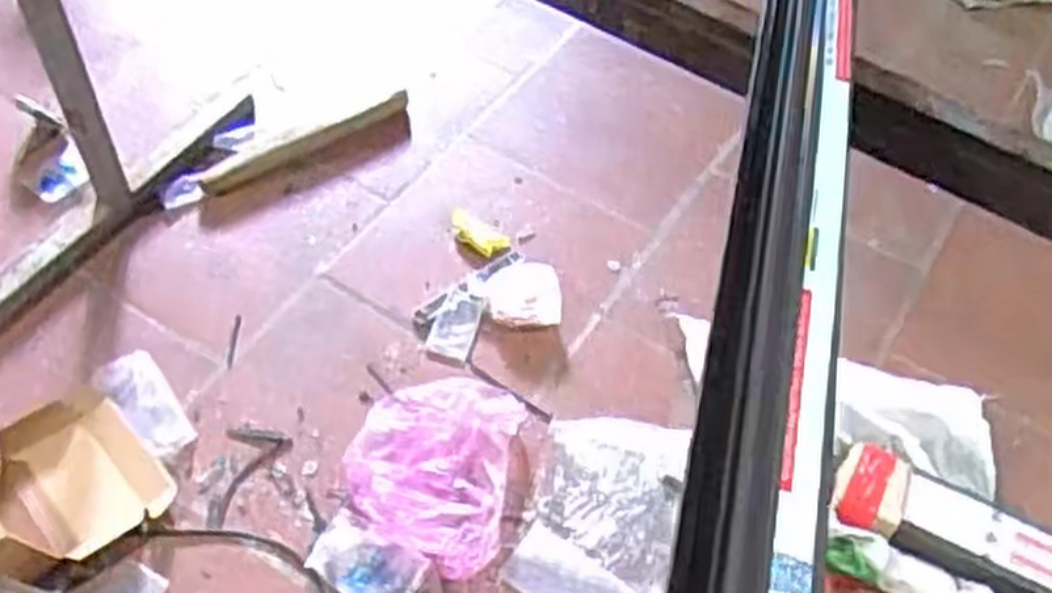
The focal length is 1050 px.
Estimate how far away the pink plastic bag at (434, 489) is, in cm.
145.2
